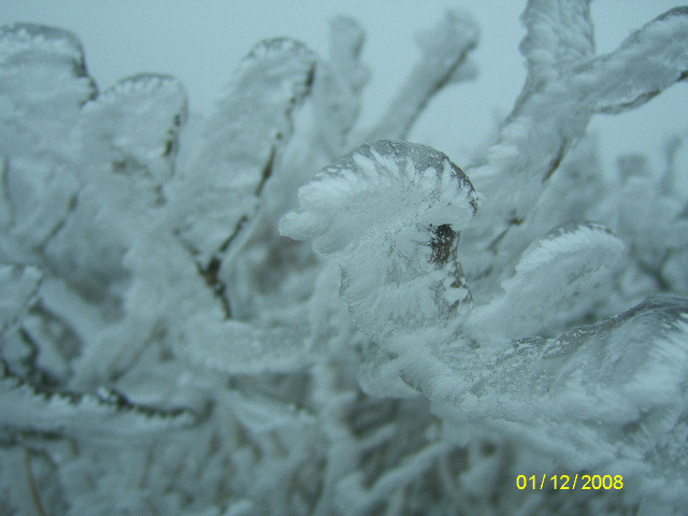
Operator: What's the distance from my viewpoint to the ice-covered twig seen at (430, 72), in millimetres? Return JSON.
Robot: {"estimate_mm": 186}
